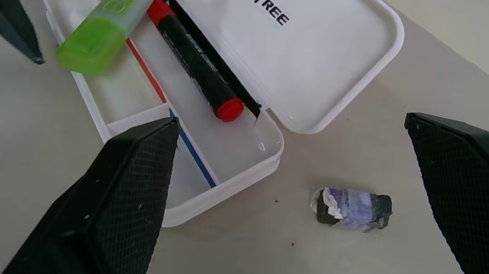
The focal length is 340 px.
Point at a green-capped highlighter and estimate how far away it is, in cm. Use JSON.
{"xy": [89, 50], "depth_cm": 18.9}
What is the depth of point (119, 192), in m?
0.063
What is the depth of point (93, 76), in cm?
21.2
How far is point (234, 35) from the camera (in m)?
0.220
